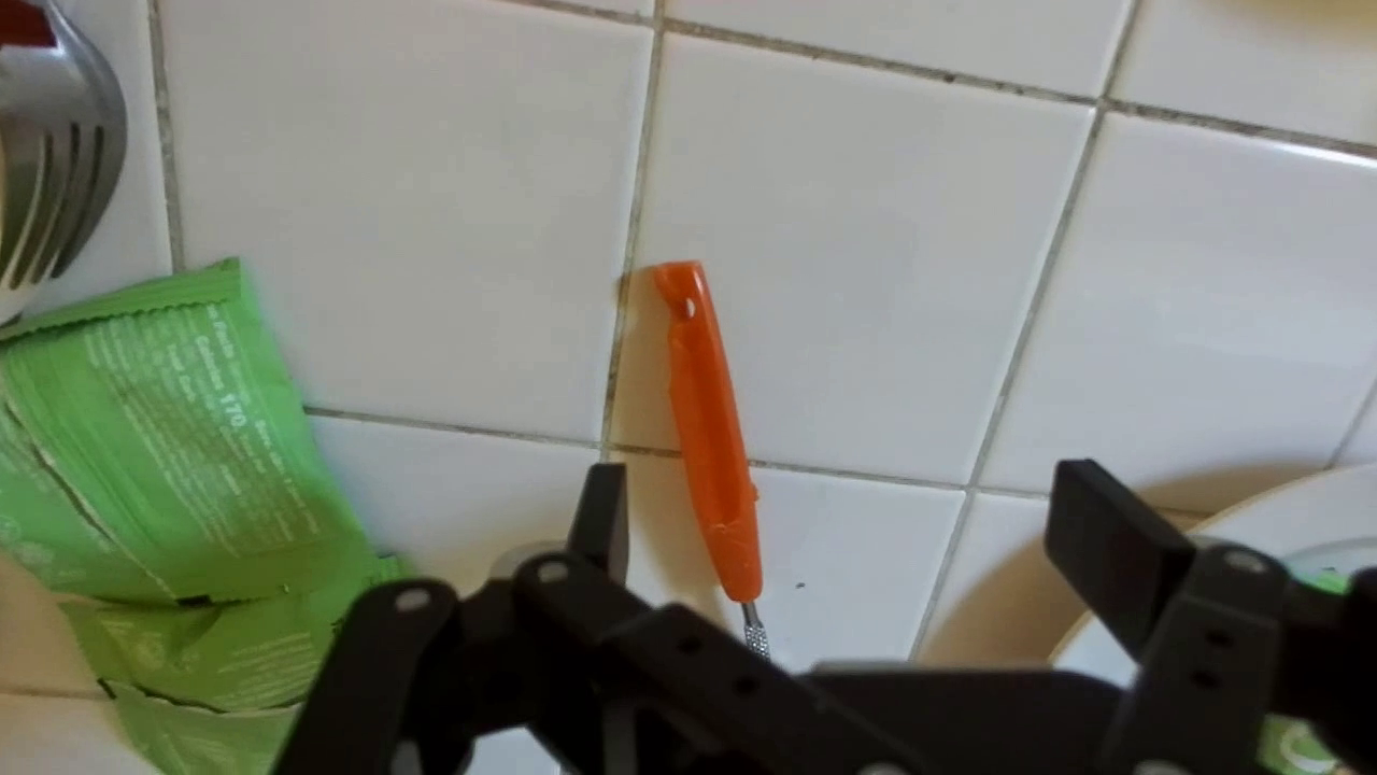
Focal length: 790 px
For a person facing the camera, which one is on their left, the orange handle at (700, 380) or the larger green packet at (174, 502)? the orange handle
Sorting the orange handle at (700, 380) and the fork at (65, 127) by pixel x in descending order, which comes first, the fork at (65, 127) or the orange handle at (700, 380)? the orange handle
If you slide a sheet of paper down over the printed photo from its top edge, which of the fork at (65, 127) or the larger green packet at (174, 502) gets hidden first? the fork
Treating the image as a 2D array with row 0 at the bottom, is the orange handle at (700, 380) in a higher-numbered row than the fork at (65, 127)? no
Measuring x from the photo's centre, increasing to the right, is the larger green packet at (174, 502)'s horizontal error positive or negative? negative
